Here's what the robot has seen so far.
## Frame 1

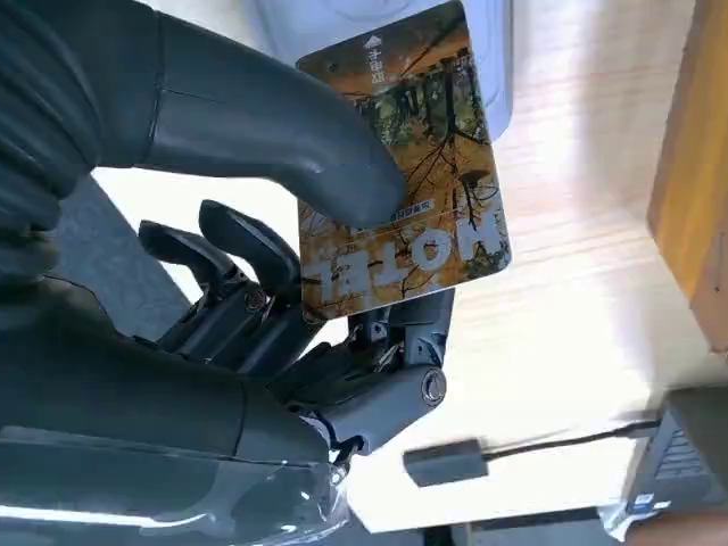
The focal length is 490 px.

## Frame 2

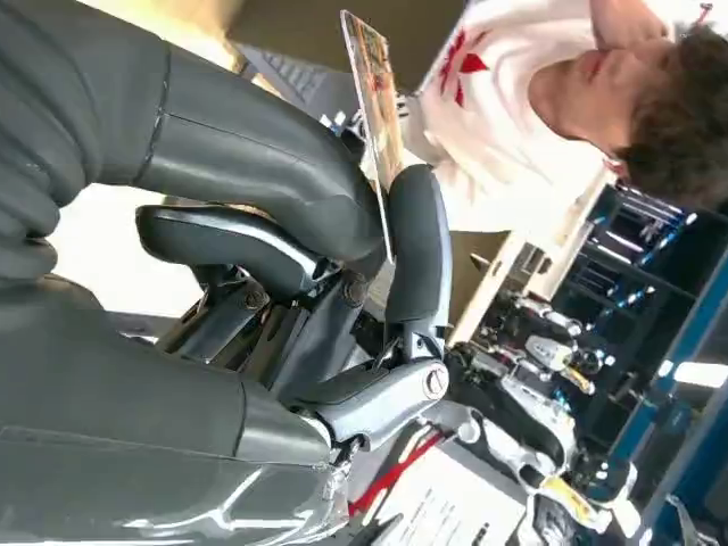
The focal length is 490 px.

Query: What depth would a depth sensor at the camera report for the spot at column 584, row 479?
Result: 1819 mm
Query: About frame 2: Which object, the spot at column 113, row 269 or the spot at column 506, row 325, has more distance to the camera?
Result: the spot at column 506, row 325
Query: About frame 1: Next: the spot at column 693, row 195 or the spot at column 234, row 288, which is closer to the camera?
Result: the spot at column 234, row 288
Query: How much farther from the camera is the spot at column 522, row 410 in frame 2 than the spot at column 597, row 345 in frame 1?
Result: 1503 mm
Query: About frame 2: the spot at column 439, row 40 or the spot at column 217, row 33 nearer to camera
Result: the spot at column 439, row 40
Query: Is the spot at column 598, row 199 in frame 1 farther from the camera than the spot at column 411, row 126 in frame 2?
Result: no
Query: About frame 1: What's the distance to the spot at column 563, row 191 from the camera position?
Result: 252 mm
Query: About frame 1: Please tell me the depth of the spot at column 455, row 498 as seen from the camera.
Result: 513 mm
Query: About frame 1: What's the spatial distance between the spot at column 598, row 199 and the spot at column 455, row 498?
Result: 381 mm
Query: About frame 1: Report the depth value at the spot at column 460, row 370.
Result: 362 mm
